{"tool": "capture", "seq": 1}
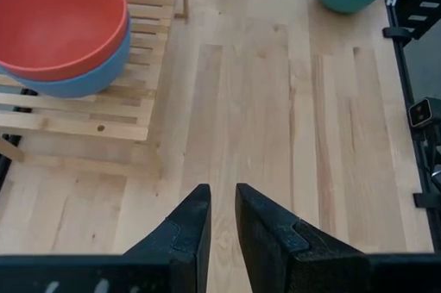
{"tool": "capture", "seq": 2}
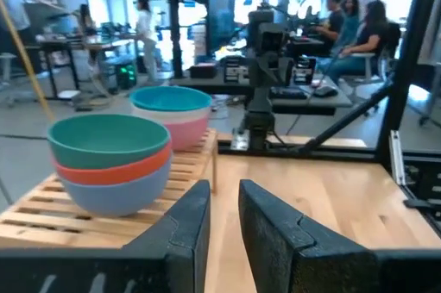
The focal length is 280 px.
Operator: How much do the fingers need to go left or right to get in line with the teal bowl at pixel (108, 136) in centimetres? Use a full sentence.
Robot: With respect to the gripper tips, the lateral displacement of the teal bowl at pixel (108, 136) is 15.0 cm left.
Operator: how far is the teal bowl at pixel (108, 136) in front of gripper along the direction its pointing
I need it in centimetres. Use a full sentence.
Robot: The remaining forward travel before the fingers are even with the teal bowl at pixel (108, 136) is 30.1 cm.
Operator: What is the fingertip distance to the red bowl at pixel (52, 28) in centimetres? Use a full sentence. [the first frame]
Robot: The red bowl at pixel (52, 28) sits 32.8 cm from the gripper's fingertips.
